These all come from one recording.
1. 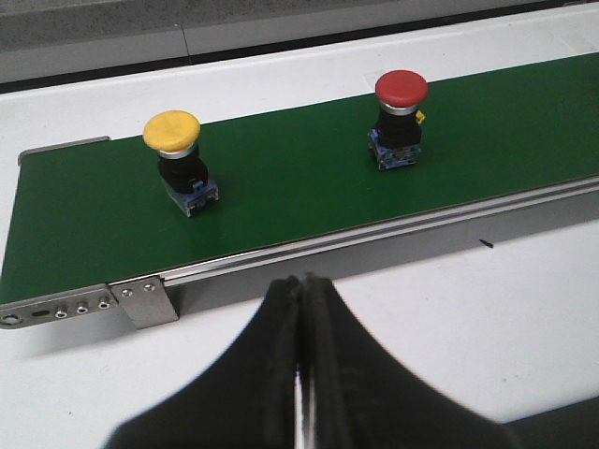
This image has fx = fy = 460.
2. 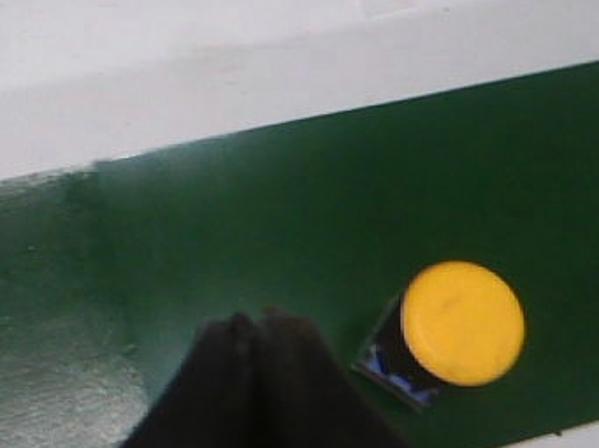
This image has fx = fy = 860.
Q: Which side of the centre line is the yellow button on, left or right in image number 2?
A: right
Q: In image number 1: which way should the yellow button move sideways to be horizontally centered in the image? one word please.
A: right
